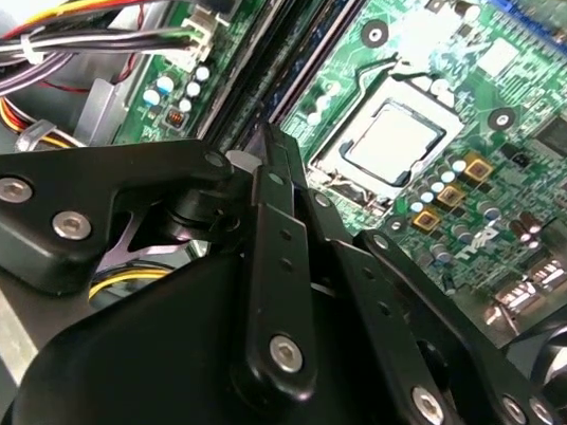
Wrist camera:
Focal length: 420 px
The real-world width of the CPU socket at (x=392, y=135) is close to 0.056 meters.
